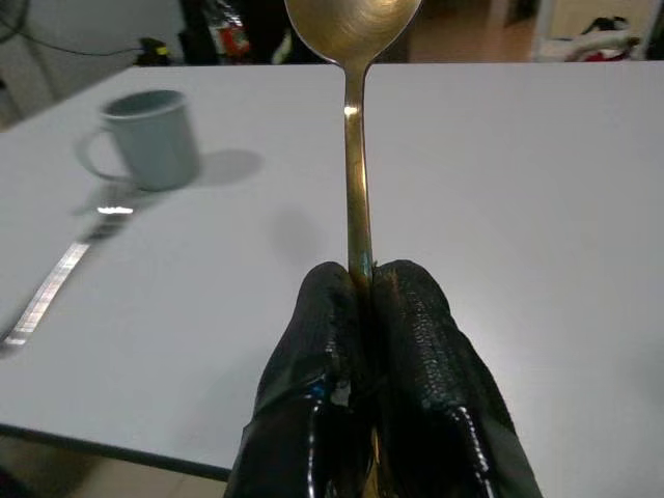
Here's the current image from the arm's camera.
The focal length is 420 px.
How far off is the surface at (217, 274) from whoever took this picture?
33.4 centimeters

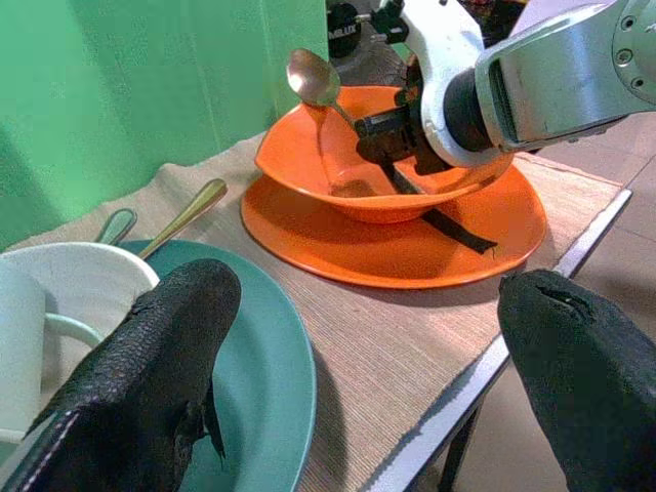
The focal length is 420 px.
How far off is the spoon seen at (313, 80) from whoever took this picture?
34.0 centimeters

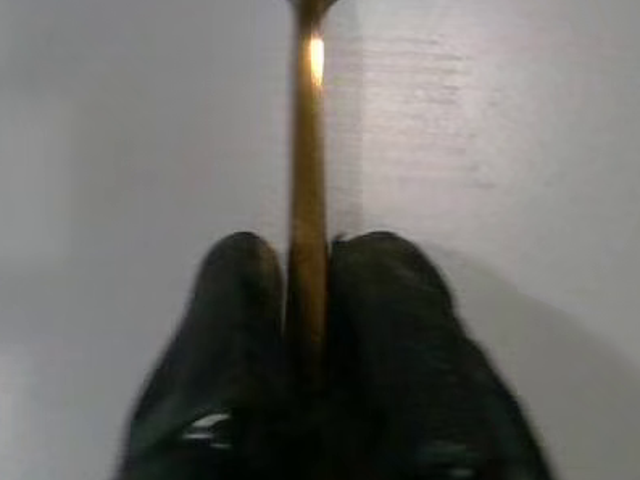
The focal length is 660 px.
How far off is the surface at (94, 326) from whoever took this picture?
10.5 centimeters

